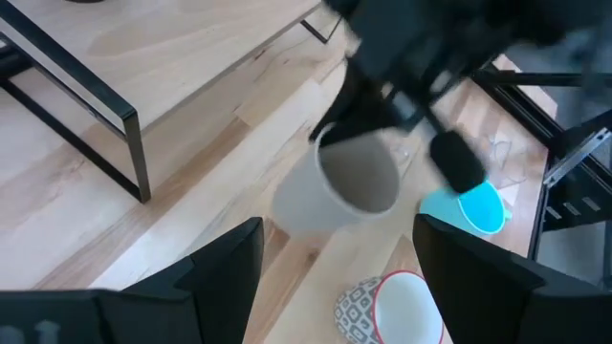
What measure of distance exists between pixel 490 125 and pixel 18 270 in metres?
0.786

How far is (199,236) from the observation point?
1.166 ft

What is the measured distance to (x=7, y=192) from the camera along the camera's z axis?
0.302 metres

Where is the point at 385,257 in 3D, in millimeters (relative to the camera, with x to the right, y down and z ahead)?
(109, 117, 440)

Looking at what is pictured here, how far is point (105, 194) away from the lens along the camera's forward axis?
33.4cm

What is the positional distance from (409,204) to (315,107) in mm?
216

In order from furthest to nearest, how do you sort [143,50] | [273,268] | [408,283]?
[273,268] → [408,283] → [143,50]

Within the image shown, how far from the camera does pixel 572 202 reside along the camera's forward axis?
0.761m

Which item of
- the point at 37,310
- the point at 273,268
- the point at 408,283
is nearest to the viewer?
the point at 37,310

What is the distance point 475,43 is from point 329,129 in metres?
0.119

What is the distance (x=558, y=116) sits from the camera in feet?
2.449

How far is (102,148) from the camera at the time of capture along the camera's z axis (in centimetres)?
35.1

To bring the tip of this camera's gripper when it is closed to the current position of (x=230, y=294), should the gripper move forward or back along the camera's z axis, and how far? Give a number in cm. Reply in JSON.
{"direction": "back", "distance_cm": 3.5}

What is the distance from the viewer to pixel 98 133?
35.5cm

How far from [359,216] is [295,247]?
172mm

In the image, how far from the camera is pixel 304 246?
0.401 meters

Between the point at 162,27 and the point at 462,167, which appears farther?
the point at 162,27

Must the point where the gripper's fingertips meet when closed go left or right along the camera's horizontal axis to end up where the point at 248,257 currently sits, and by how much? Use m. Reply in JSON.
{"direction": "left", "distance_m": 0.027}

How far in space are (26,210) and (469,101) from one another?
753mm

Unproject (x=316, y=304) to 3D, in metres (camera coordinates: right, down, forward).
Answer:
(0.009, 0.158, 0.378)

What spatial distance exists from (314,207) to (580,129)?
2.364ft

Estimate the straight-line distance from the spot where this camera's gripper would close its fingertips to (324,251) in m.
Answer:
0.310

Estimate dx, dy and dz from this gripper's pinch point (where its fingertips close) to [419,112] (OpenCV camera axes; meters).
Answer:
(0.067, -0.063, 0.107)

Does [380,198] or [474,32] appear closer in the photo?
[474,32]

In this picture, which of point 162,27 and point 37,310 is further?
point 162,27

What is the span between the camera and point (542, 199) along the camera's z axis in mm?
639

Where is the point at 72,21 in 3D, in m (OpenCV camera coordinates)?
(-0.182, -0.118, 0.236)
